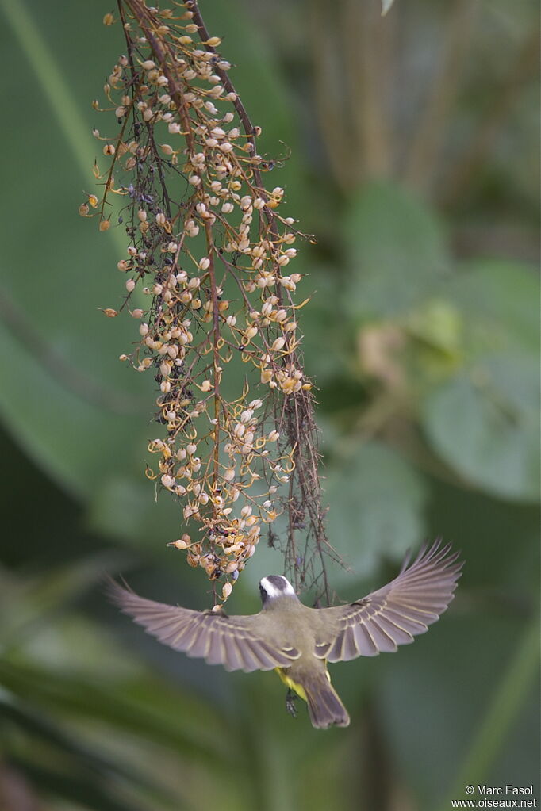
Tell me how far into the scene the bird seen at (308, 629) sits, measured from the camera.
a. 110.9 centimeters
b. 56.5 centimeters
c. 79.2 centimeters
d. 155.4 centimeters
a

